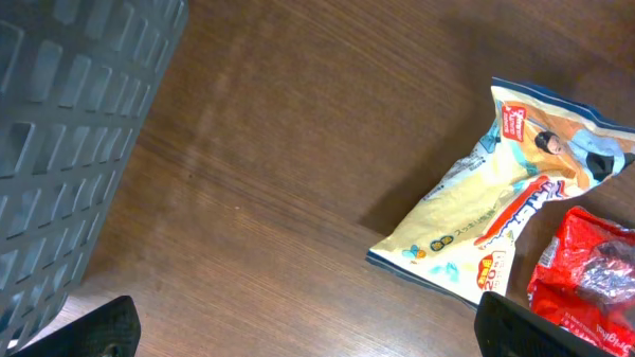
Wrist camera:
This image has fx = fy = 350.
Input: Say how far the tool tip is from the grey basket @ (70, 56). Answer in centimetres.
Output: 15.8 centimeters, roughly.
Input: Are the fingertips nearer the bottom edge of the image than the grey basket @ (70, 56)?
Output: Yes.
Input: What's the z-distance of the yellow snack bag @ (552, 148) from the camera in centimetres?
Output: Roughly 23.6 centimeters from the viewpoint.
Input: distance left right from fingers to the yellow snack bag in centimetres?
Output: Close to 17.0 centimeters to the right.
